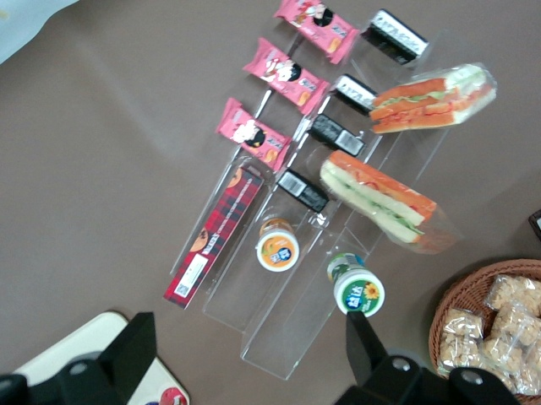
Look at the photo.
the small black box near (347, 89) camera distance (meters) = 0.41
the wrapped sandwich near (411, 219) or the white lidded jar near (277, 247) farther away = white lidded jar
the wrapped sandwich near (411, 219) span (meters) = 0.17
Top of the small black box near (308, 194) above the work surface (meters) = 0.15
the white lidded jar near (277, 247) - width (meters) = 0.05
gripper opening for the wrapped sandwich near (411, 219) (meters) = 0.05
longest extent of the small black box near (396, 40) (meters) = 0.07
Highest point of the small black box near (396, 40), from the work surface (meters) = 0.14
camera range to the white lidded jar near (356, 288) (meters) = 0.37
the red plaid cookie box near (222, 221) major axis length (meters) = 0.24
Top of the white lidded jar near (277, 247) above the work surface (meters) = 0.17
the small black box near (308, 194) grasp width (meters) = 0.03
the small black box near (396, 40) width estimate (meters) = 0.04
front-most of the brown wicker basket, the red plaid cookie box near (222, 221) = red plaid cookie box
